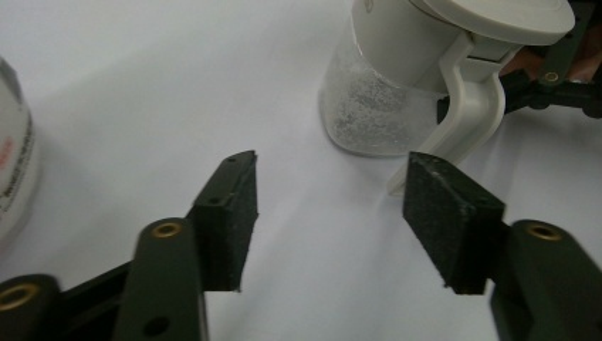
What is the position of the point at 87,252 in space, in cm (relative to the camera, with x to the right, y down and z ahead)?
(-10.1, 3.9, 14.5)

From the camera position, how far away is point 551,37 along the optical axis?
13.0 centimetres

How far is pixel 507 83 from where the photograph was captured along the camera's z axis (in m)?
0.202

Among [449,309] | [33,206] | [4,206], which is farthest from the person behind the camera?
[449,309]

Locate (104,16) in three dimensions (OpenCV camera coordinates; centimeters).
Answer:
(-13.8, -10.8, 21.4)

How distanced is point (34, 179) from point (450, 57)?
0.661 feet

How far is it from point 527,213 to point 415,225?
6.94 inches

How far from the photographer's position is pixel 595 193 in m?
0.246

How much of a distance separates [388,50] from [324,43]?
0.344 ft

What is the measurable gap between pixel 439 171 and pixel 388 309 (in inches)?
4.27

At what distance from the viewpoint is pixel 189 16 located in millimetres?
233

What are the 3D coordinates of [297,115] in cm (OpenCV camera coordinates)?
(-0.3, -3.8, 21.3)

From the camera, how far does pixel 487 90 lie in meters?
0.143

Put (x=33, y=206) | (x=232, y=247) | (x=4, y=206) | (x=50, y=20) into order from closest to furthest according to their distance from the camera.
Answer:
1. (x=232, y=247)
2. (x=4, y=206)
3. (x=33, y=206)
4. (x=50, y=20)

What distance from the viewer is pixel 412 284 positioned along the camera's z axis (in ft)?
0.579

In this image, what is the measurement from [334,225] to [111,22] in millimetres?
206

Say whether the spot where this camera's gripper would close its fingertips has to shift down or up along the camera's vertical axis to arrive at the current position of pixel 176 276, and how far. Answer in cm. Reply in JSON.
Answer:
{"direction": "down", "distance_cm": 1.8}

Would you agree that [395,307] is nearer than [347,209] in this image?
Yes

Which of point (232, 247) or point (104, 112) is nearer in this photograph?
point (232, 247)

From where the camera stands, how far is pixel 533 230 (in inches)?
2.70

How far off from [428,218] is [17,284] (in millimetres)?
96

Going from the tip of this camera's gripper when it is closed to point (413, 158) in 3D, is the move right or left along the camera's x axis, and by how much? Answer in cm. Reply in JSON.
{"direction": "right", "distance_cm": 2.7}

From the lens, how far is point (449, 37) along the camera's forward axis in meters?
0.142

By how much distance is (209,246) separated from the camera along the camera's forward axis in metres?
0.075

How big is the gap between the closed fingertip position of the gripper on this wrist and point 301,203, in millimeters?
75

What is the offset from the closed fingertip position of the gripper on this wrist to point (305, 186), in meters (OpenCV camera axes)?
(-0.007, 0.008, 0.078)

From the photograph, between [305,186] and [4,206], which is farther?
[305,186]
